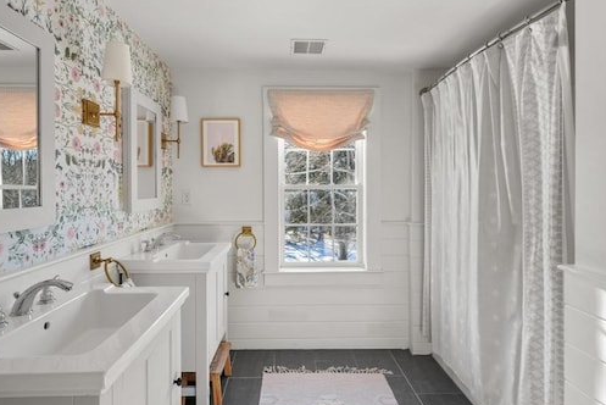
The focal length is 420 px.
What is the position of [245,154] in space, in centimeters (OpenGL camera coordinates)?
(-47, 40, -348)

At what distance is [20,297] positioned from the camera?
1.36m

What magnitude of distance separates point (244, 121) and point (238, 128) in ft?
0.26

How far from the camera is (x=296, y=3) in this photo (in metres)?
2.21

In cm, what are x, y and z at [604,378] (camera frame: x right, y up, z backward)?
(88, -51, -127)

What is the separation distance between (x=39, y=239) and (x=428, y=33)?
94.5 inches

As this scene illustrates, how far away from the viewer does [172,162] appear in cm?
346

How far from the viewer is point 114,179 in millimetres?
2356

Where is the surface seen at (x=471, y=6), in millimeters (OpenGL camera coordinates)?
(902, 1051, -2266)

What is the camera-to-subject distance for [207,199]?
137 inches

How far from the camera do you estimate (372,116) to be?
347 cm

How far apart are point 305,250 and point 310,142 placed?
93 cm

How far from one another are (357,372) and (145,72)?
8.43ft

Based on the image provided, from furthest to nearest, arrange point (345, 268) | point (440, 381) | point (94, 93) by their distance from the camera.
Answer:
point (345, 268)
point (440, 381)
point (94, 93)

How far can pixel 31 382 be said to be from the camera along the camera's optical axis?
0.94 meters

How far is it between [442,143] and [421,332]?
152cm

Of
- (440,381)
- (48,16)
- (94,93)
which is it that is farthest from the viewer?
(440,381)

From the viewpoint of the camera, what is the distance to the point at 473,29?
2.59m

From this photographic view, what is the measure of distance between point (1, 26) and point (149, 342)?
3.69ft

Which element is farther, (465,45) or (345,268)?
(345,268)

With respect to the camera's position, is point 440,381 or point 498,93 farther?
point 440,381

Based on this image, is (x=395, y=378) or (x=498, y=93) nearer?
(x=498, y=93)

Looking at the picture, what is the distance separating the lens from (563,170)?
1763mm
